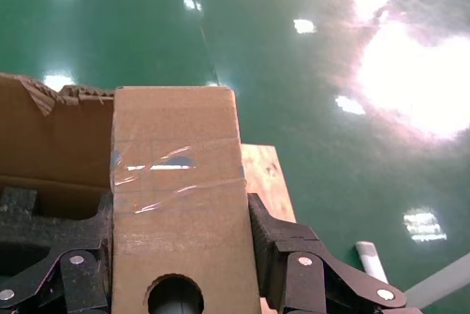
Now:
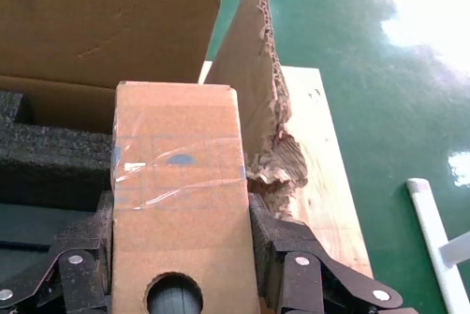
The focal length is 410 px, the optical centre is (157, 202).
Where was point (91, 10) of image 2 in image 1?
[94, 135]
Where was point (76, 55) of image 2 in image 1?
[80, 163]
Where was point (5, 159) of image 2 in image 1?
[25, 243]
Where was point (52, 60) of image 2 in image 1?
[62, 166]
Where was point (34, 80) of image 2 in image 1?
[46, 179]
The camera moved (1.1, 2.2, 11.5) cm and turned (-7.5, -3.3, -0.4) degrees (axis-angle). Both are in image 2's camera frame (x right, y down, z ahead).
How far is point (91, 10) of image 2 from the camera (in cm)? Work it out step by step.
Match in image 1: (94, 135)
Lens distortion: small
Without the rotation = (94, 135) rotated by (7.5, 3.3, 0.4) degrees = (117, 79)
Shift in y = 79 - 10 = 69 px
Pixels from centre = 79 - 202 = -123 px
Depth = (focal length * move down - pixels from centre * move ahead) / shift = (410 * 2.2 - (-123) * 11.5) / 69 = (902 - (-1414.5)) / 69 = 2316.5 / 69 = 33.6 cm
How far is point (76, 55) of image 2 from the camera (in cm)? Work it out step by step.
Match in image 1: (80, 163)
Lens distortion: small
Without the rotation = (80, 163) rotated by (7.5, 3.3, 0.4) degrees = (103, 108)
Shift in y = 108 - 55 = 53 px
Pixels from centre = 108 - 202 = -94 px
Depth = (focal length * move down - pixels from centre * move ahead) / shift = (410 * 2.2 - (-94) * 11.5) / 53 = (902 - (-1081)) / 53 = 1983 / 53 = 37.4 cm
